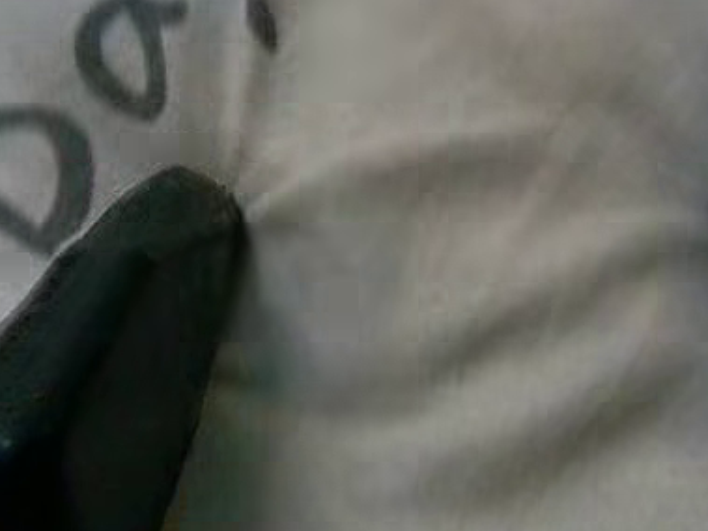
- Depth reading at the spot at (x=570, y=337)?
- approximately 3.6 in
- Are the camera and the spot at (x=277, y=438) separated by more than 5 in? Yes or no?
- no
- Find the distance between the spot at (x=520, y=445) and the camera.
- approximately 3.5 in
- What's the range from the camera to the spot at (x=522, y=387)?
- approximately 3.6 in
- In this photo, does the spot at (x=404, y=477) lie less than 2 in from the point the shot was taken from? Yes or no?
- no
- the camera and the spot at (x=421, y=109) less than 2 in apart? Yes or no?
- no
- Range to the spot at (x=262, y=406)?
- approximately 3.8 in
